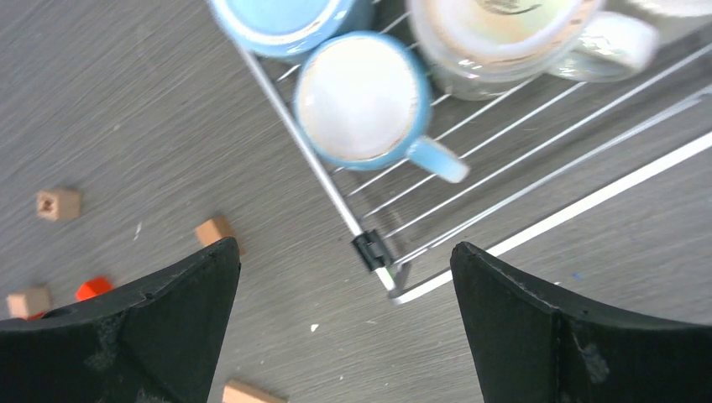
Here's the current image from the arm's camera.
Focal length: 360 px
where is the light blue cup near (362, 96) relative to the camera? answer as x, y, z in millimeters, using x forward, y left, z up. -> [210, -6, 63]
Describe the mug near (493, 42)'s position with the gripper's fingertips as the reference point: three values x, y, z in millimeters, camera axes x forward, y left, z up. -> [15, -68, 93]
